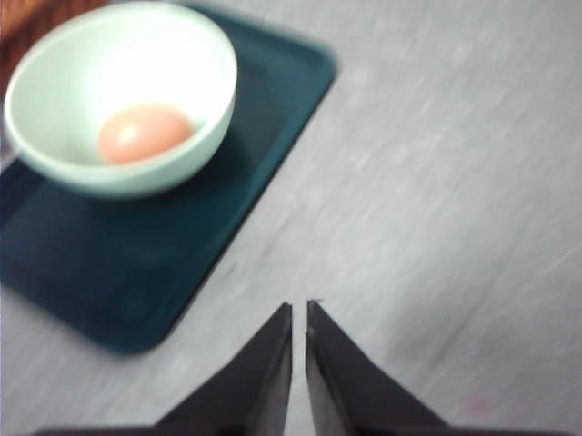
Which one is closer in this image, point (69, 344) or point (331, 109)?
point (69, 344)

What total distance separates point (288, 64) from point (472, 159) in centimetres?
17.0

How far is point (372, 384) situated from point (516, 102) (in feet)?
1.115

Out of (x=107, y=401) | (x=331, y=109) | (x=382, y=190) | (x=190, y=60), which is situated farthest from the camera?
(x=331, y=109)

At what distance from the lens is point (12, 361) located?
234mm

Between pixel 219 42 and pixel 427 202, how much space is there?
0.177 metres

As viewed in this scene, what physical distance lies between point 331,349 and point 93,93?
0.277 metres

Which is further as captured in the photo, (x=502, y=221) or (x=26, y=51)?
(x=26, y=51)

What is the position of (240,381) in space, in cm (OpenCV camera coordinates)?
(-1.1, 3.2, 8.0)

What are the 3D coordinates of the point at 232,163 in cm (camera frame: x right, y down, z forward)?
(-4.9, -3.9, 30.3)

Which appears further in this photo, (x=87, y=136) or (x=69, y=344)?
(x=87, y=136)

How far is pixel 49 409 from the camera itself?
223 millimetres

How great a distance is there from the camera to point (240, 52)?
1.182ft

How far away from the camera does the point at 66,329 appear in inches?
9.54

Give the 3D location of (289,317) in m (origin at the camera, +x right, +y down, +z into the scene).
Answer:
(-0.003, 0.028, 0.115)

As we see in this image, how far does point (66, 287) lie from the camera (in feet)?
0.832

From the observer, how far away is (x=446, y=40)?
383 millimetres

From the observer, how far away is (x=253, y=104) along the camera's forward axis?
1.092ft

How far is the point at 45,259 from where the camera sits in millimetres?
263

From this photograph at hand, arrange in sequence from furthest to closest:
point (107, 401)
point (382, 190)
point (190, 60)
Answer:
1. point (382, 190)
2. point (190, 60)
3. point (107, 401)

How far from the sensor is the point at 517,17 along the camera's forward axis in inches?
15.78

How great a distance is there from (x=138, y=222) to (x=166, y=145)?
0.180 ft

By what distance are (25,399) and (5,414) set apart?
1.2 cm
